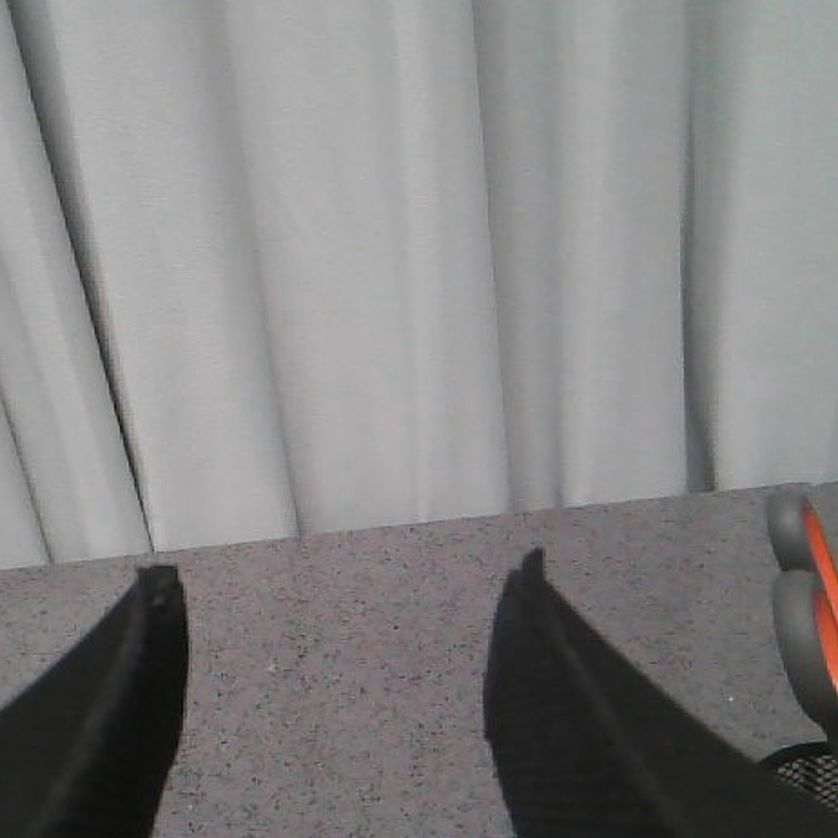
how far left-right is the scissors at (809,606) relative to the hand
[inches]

Roughly 5.6 in to the right for the scissors at (809,606).

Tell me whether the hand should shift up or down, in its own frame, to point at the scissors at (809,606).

For pointing at the scissors at (809,606), the required vertical shift in the gripper's frame is down.

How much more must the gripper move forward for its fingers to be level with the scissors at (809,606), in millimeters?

Around 132 mm to go.

